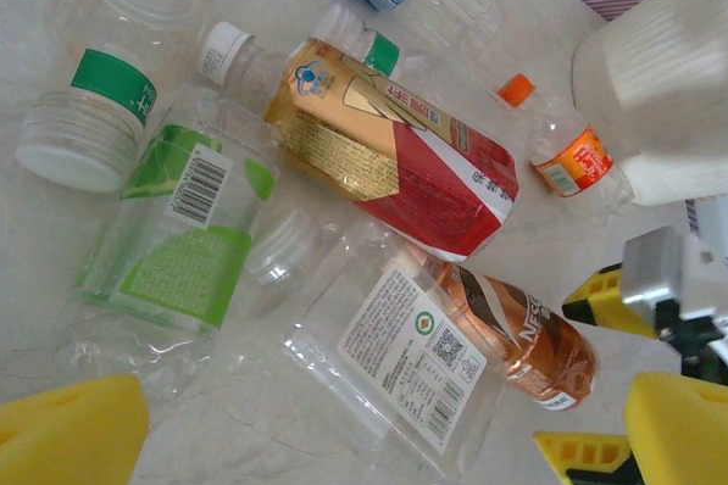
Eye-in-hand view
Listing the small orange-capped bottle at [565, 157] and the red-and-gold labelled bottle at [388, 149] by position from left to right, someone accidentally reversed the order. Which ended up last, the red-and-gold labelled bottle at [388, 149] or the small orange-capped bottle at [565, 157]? The red-and-gold labelled bottle
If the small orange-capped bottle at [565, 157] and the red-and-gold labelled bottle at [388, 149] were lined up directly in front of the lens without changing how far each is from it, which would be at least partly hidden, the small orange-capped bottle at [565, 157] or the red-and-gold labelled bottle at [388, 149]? The small orange-capped bottle
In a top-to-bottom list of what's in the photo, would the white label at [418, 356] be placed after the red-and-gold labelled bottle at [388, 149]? Yes
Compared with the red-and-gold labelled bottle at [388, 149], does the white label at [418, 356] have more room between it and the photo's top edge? Yes
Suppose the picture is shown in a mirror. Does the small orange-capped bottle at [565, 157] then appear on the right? No
